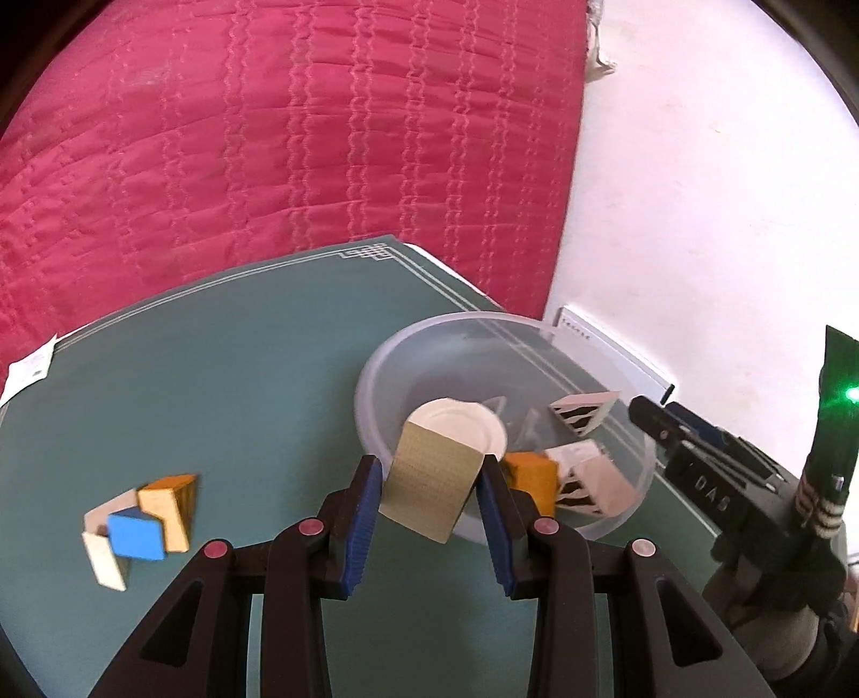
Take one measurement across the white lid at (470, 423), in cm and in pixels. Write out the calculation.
Actual size ≈ 6.2 cm
Edge pixels: (423, 404), (507, 439)
Size in the image = √((507 - 423)² + (439 - 404)²) = 91 px
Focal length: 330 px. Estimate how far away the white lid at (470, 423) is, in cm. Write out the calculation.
Distance from the camera = focal length × actual size / size in the image = 330 × 6.2 / 91 = 22.5 cm
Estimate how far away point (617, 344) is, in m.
0.780
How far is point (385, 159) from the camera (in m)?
0.471
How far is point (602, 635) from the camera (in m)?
0.129
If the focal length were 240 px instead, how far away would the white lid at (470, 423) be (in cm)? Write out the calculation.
Distance from the camera = focal length × actual size / size in the image = 240 × 6.2 / 91 = 16.4 cm
